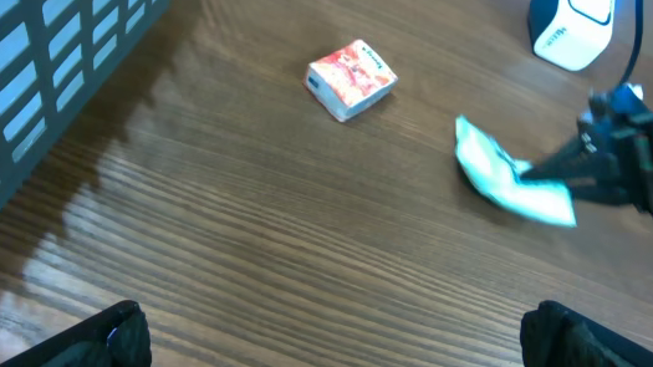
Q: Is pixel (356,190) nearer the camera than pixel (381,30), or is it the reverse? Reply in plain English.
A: Pixel (356,190) is closest.
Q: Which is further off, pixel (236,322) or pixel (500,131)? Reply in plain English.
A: Pixel (500,131) is further.
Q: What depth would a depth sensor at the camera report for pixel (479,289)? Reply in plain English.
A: Roughly 32.8 centimeters from the viewpoint.
